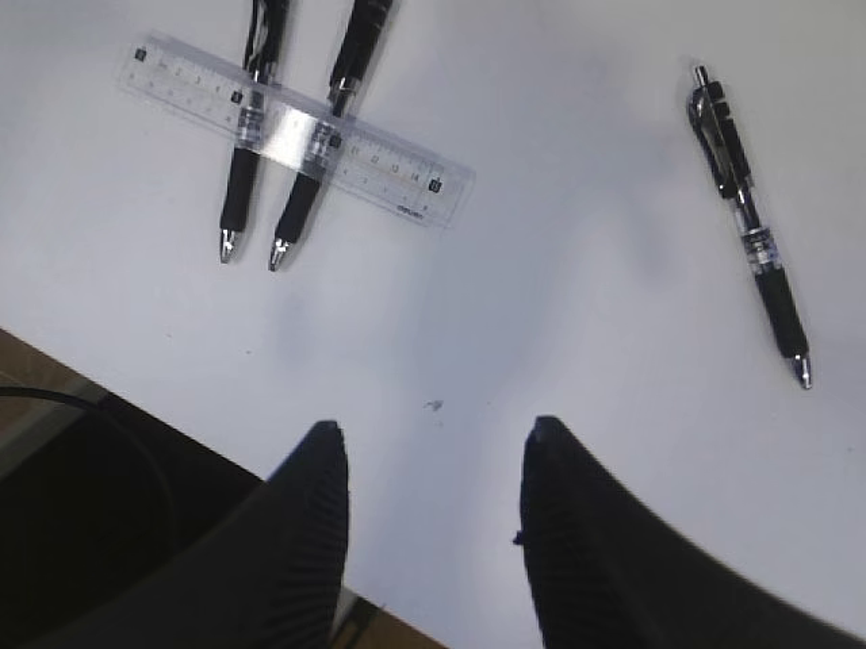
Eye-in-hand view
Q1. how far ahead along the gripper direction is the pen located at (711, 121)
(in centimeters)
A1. 19.0 centimeters

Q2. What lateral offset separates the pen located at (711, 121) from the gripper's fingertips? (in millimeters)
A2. Right 125 millimeters

